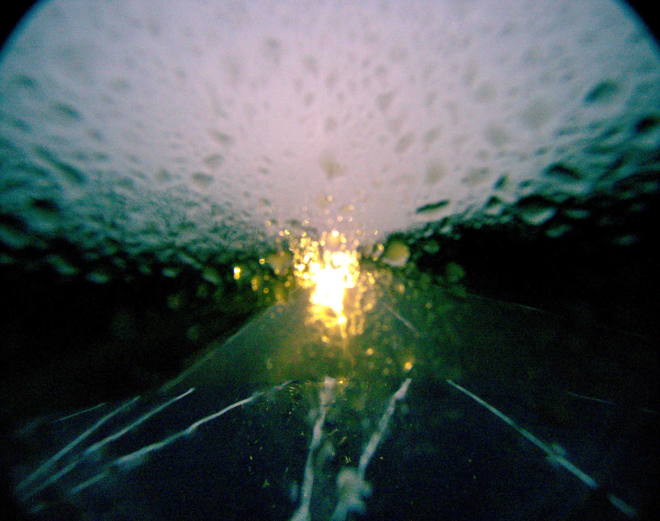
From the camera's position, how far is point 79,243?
121 feet

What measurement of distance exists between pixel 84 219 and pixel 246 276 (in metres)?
38.8

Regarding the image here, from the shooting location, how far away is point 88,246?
38.8m

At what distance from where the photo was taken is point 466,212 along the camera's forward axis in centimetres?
2157

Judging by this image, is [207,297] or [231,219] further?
[231,219]

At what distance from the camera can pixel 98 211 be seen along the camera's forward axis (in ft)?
116

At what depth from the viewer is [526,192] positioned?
486 inches

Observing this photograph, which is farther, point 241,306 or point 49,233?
point 49,233

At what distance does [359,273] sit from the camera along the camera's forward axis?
27.6 m

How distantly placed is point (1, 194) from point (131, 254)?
111 ft

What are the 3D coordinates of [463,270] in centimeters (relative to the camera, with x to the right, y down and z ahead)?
(991, 54, 1738)

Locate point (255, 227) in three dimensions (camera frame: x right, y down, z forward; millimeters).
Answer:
(-22655, -10598, 68906)

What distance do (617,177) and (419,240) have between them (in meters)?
20.0

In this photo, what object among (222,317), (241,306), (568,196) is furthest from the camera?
(568,196)

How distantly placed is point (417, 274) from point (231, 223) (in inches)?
2039

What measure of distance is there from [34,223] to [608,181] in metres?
56.9

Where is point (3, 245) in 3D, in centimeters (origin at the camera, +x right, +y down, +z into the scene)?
(-4059, -217, 2867)

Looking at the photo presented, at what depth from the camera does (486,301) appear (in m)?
8.81

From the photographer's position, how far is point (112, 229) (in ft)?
122

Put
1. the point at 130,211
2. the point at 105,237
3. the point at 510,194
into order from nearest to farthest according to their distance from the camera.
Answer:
the point at 510,194 < the point at 105,237 < the point at 130,211

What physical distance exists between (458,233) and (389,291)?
11.6 metres

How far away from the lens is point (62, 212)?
33.8 metres

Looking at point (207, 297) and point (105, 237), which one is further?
point (105, 237)
